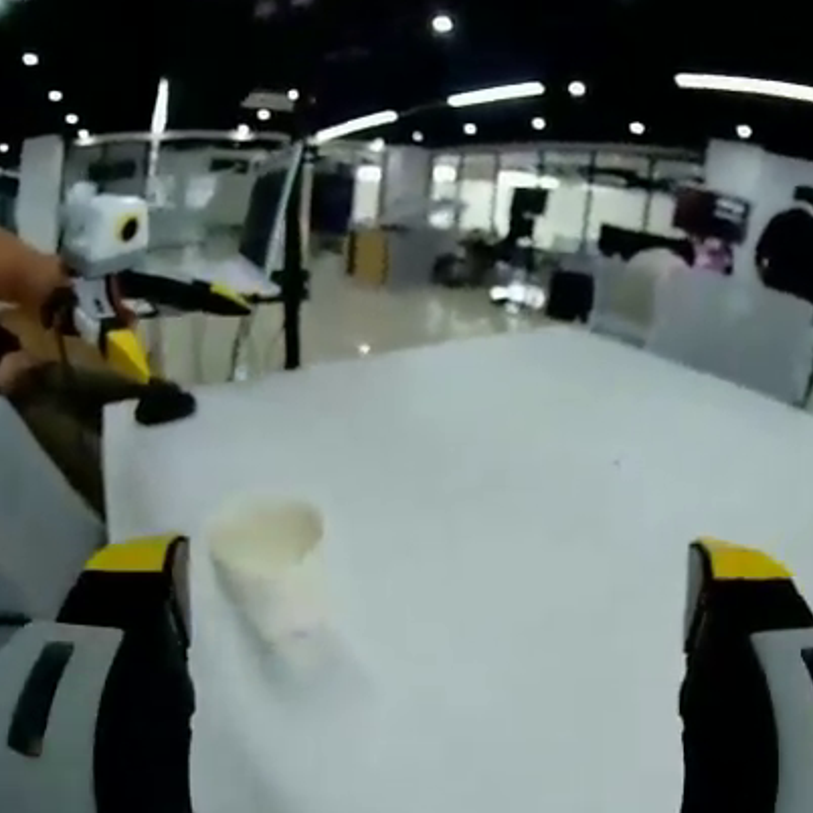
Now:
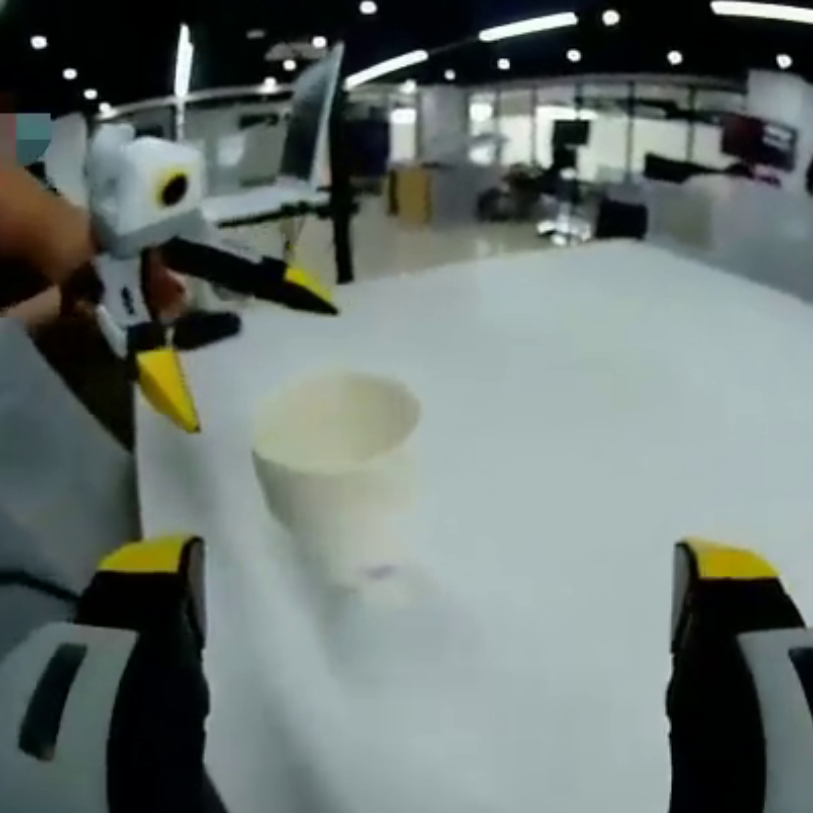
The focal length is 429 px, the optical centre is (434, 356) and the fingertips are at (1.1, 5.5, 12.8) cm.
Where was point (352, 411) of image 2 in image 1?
[284, 520]
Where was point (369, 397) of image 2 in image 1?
[296, 519]
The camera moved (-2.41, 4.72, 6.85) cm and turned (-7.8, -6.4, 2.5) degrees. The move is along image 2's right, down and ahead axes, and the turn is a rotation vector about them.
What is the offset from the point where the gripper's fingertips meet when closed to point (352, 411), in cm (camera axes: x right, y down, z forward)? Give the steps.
In image 1: (284, 520)
Lens distortion: too large to triangulate
Depth by eye ≈ 18.4 cm
Right of the camera = (x − centre x) × depth / focal length = (352 − 434) × 18.4 / 429 = -3.5 cm
Down from the camera = (y − centre y) × depth / focal length = (411 − 356) × 18.4 / 429 = 2.4 cm
From the fingertips = (right, down, depth) − fingertips = (-3.5, 2.4, 18.4) − (1.1, 5.5, 12.8) = (-4.6, -3.1, 5.6) cm
If I closed now, would that point be between the fingertips? no
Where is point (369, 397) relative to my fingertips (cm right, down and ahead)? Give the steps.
In image 1: (296, 519)
Lens distortion: too large to triangulate
Depth by eye ≈ 18.3 cm
Right of the camera = (x − centre x) × depth / focal length = (369 − 434) × 18.3 / 429 = -2.8 cm
Down from the camera = (y − centre y) × depth / focal length = (397 − 356) × 18.3 / 429 = 1.7 cm
From the fingertips = (right, down, depth) − fingertips = (-2.8, 1.7, 18.3) − (1.1, 5.5, 12.8) = (-3.9, -3.8, 5.5) cm
If I closed now, would that point be between the fingertips? no
